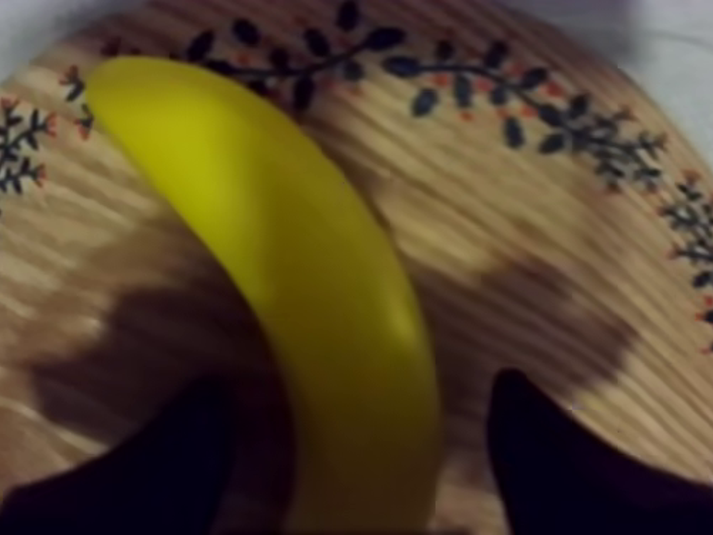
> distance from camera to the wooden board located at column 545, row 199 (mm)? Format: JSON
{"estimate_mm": 128}
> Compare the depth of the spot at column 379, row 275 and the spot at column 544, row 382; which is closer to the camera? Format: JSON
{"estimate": "spot at column 379, row 275"}
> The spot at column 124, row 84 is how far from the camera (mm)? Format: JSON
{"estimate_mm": 92}
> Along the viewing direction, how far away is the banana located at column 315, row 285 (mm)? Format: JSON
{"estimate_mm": 96}
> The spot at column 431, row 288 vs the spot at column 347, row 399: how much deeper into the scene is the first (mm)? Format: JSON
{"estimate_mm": 30}
